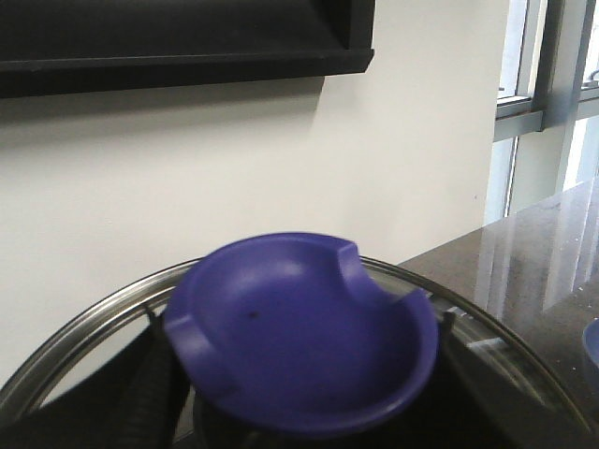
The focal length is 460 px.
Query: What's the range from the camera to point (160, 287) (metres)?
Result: Estimated at 0.198 metres.
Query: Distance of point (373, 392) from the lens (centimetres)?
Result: It's roughly 10.4 centimetres from the lens.
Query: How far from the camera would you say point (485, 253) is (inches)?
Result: 29.4 inches, roughly.
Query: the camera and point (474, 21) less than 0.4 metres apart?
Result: no
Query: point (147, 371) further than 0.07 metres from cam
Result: yes
